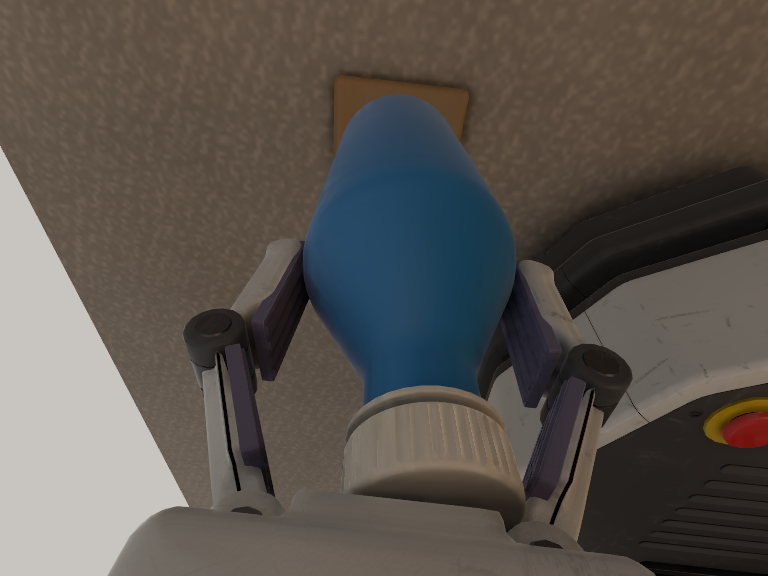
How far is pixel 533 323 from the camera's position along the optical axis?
0.11 metres

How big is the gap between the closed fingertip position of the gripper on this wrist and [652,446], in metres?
0.25

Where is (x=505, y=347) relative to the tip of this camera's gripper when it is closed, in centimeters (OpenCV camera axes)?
(12.5, 6.3, 29.0)

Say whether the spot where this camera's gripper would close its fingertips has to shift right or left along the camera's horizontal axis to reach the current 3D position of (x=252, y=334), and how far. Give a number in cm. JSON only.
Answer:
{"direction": "left", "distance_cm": 4.5}

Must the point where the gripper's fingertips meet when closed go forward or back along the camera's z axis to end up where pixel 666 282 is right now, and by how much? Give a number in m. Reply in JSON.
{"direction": "forward", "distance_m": 0.161}

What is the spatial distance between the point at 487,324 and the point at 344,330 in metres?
0.04

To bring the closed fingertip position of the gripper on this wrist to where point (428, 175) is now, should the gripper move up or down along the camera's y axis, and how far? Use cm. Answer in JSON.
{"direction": "up", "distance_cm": 3.3}

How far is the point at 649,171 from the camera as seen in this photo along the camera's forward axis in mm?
409

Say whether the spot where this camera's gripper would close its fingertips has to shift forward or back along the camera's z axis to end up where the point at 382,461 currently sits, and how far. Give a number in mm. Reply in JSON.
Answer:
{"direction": "back", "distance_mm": 75}

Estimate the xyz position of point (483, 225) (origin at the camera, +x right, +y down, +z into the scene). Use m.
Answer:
(0.027, -0.017, 0.108)

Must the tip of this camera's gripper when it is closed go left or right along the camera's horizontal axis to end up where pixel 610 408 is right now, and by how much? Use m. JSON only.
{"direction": "right", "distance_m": 0.048}

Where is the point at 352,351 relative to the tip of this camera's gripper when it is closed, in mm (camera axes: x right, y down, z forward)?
(-15, 14, -39)

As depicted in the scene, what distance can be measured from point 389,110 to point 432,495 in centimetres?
17.0

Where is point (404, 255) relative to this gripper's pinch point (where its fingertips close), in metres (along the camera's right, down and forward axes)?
(-0.002, -0.010, -0.040)

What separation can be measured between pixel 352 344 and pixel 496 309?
40 mm

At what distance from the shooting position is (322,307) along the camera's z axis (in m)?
0.11

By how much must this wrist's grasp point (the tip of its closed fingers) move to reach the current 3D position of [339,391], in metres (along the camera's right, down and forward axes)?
(-0.083, 0.174, 0.529)

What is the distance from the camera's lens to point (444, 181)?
0.359 ft

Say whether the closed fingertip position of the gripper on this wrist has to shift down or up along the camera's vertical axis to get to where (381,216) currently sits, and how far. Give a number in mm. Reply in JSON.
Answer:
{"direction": "up", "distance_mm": 20}

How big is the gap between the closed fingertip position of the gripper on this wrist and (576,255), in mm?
302
